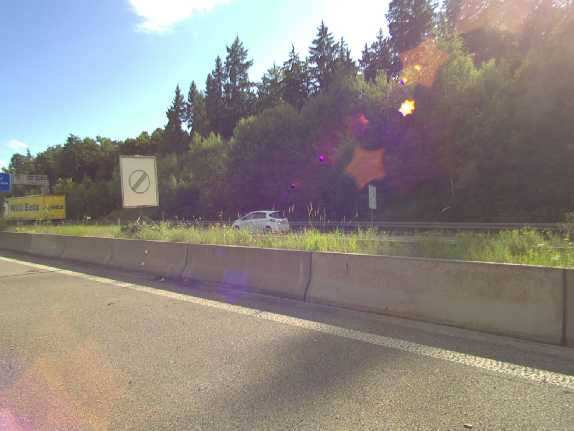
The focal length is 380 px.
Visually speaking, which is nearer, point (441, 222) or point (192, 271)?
point (192, 271)

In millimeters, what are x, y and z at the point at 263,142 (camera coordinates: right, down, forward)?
(-2114, -6262, 33493)

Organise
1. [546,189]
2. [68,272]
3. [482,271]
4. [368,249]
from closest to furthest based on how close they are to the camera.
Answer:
1. [482,271]
2. [368,249]
3. [68,272]
4. [546,189]

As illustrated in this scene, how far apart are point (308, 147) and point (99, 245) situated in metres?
21.8

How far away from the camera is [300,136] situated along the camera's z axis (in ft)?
107

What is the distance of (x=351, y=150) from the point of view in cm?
2868

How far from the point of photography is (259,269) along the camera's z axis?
7.39m

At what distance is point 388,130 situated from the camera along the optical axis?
1052 inches

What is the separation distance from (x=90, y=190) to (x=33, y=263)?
193ft

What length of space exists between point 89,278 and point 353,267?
6.44m

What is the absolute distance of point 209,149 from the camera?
40.3 meters

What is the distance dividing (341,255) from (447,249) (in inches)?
62.8

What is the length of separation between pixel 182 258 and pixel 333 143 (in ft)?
81.7

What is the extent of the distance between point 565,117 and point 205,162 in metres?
30.3

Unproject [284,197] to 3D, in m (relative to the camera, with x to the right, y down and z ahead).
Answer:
(-0.28, -1.46, 32.37)

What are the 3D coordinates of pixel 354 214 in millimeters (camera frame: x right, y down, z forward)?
(5098, -118, 29439)

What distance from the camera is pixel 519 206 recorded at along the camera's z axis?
23660 mm

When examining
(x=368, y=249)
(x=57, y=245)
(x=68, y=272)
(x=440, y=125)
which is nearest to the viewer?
(x=368, y=249)

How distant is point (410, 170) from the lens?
26.9m

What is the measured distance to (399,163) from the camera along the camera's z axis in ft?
87.0

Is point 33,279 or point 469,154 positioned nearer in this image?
point 33,279

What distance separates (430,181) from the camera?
28.4 meters

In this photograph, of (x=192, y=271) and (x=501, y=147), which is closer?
(x=192, y=271)
